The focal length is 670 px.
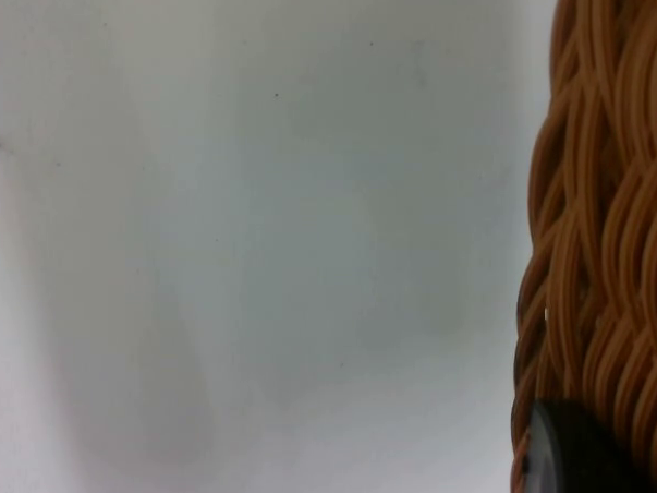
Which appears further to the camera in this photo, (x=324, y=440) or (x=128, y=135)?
(x=324, y=440)

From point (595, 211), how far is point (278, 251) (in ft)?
0.55

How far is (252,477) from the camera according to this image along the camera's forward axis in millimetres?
279

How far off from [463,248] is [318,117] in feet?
0.32

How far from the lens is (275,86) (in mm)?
257

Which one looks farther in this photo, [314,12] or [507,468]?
[507,468]

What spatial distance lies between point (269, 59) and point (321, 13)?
2.9cm

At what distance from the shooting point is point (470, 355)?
1.068ft

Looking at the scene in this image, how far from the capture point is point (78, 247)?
0.764 feet

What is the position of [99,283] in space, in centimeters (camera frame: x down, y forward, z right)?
(1.3, 23.8, -8.1)

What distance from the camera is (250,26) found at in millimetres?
249

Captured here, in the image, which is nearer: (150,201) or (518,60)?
(150,201)

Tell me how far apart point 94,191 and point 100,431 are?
0.09m

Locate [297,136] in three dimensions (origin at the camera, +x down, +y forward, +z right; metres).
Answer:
(-0.043, 0.265, -0.012)

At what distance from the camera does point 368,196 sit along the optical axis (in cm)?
28.4

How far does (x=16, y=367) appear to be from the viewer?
0.753 ft

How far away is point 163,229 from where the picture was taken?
0.806 ft

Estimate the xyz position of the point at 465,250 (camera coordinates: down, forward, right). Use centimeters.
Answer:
(0.2, 31.4, 6.5)

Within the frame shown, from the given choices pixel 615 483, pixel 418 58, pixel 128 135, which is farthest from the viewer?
pixel 418 58

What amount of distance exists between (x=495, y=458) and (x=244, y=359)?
0.510ft

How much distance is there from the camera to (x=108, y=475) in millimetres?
250

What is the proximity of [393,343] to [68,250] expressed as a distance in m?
0.14

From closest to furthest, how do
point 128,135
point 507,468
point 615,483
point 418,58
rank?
point 615,483 → point 128,135 → point 418,58 → point 507,468
